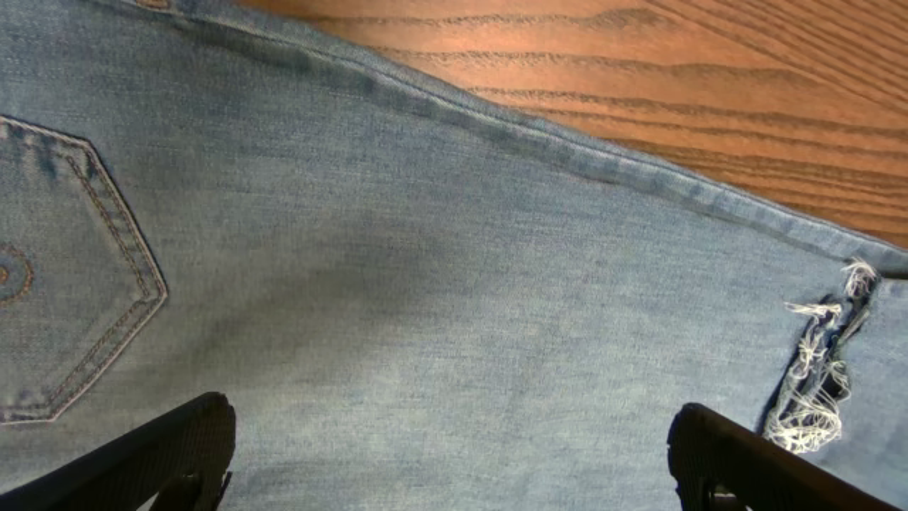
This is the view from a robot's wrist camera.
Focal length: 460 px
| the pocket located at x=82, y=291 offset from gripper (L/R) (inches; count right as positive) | -5.8 |
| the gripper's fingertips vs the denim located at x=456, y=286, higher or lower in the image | lower |
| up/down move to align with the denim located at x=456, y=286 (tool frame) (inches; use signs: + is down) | 1.3 |
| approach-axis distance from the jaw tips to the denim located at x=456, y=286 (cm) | 11.5 |
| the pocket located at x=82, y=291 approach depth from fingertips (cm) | 8.5 |
